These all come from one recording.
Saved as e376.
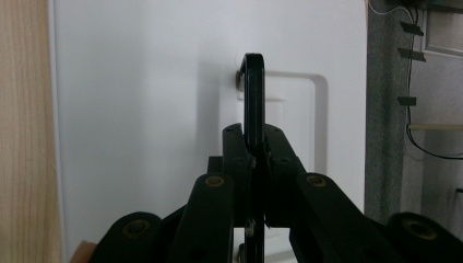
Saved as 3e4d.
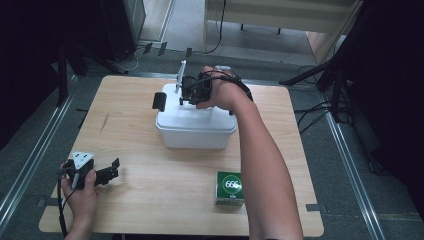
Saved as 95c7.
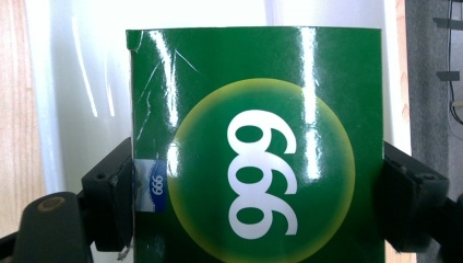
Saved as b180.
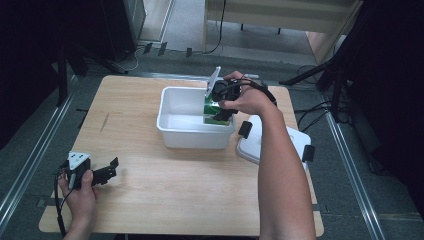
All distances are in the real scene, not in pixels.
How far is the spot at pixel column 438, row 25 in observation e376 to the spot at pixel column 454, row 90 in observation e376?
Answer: 39cm.
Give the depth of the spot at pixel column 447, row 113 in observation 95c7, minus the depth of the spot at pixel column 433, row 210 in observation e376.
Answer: -24cm.
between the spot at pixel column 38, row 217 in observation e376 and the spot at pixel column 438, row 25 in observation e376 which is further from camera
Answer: The spot at pixel column 438, row 25 in observation e376.
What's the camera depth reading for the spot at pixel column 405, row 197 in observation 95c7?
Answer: 7cm.
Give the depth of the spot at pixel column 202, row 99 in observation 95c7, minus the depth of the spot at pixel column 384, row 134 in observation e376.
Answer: -114cm.
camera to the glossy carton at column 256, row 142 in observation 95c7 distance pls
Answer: 7cm.
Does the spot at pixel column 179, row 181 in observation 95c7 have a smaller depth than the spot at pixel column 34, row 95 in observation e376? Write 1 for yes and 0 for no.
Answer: 1
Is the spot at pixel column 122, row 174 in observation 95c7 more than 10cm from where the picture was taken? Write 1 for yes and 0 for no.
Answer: 0
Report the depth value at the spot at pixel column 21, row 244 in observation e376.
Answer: 22cm.
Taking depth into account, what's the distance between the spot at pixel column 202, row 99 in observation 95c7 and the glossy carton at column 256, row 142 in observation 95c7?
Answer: 2cm.
